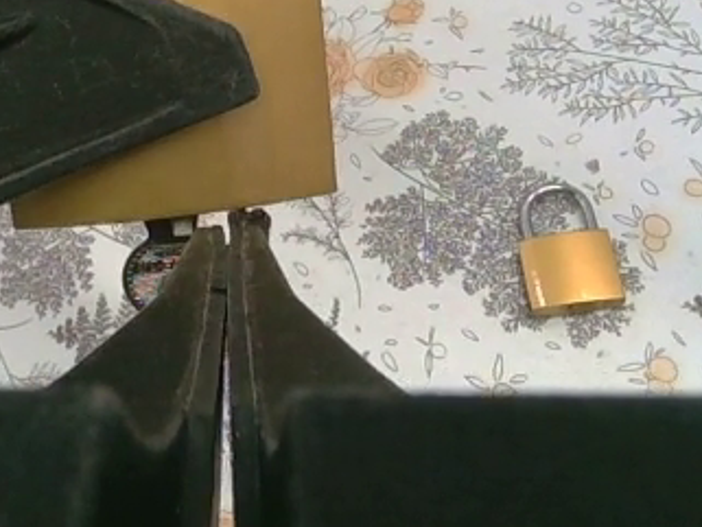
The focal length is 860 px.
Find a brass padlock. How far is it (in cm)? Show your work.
Location: (569, 267)
Edge pixels: (521, 254), (610, 239)
Size in the image = √((610 − 521)² + (254 − 239)²) = 90 px
Physical size ≈ 3.5 cm
Distance from the camera = focal length × physical size ÷ size in the image = 860 × 3.5 ÷ 90 = 33.4 cm
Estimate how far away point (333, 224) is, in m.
0.405
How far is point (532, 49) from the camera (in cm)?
41.6
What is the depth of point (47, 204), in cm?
14.4
